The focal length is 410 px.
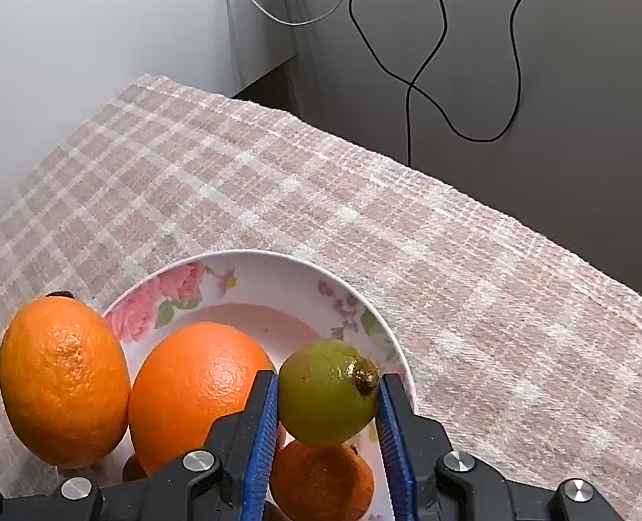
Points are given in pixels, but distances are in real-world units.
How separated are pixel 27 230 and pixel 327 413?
34.6 centimetres

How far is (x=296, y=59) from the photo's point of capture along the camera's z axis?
64.1 centimetres

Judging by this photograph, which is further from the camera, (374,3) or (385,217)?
(374,3)

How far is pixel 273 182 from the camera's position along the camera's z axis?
0.917 ft

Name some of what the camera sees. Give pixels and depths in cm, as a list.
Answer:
- small mandarin (322,489): 11.8 cm

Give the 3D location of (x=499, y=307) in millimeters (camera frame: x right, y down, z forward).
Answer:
(97, 24, 204)

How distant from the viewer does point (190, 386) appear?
132 mm

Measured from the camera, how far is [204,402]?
0.422 ft

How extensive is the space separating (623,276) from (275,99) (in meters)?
0.65

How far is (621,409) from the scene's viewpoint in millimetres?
158

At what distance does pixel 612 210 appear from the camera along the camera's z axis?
1.408ft

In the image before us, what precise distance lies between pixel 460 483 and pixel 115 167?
0.36 m

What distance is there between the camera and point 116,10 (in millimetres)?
374

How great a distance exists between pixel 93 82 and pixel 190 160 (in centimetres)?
23.9

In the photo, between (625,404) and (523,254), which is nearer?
(625,404)

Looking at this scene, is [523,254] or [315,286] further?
[523,254]

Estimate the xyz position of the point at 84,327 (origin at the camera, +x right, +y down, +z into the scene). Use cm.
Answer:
(-9.1, 2.4, 13.5)

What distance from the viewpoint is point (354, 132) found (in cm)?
67.3
